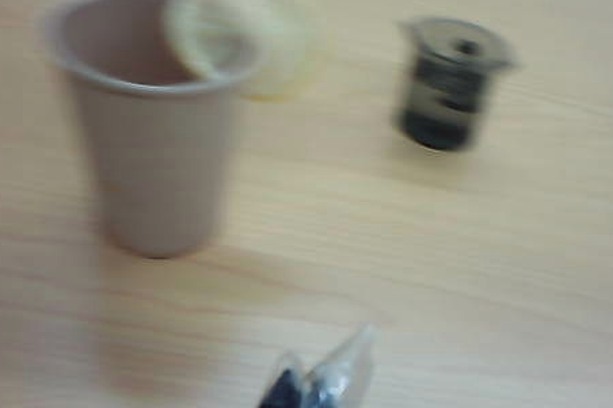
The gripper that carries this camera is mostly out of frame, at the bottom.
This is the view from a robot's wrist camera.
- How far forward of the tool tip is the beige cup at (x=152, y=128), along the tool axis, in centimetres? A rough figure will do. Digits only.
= 12
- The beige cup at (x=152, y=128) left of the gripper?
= Yes
